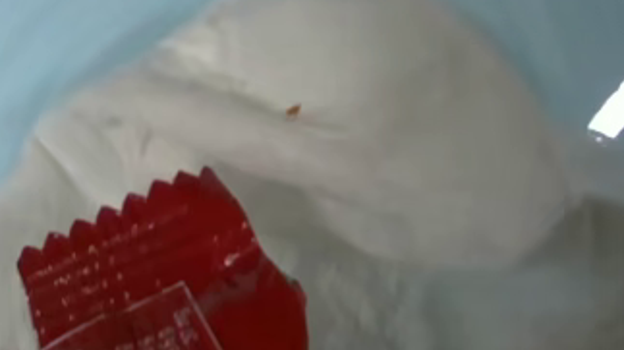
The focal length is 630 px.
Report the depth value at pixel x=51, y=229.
It's about 8.4 centimetres away.
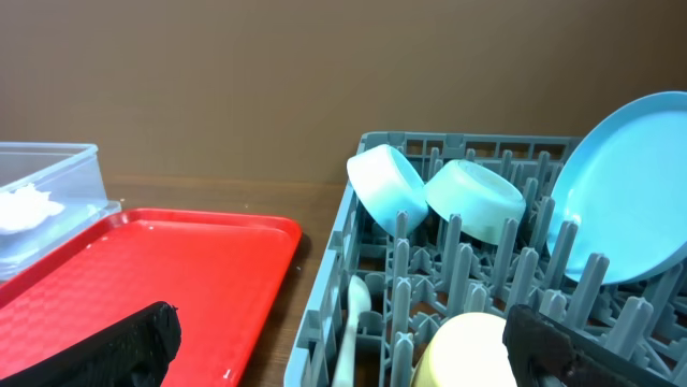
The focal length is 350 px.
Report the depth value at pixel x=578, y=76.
It's about 51.7 centimetres away.
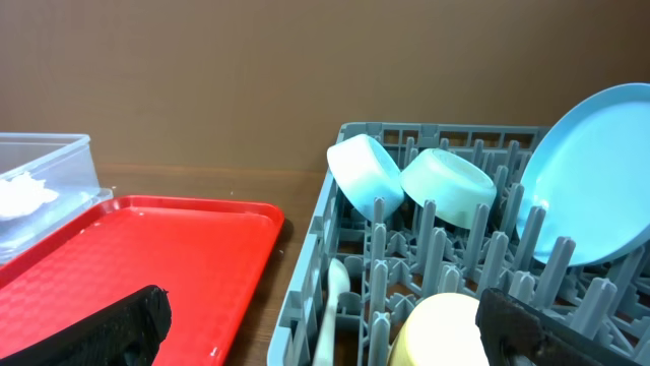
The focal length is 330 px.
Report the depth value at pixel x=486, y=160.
It's about 52.3 centimetres away.
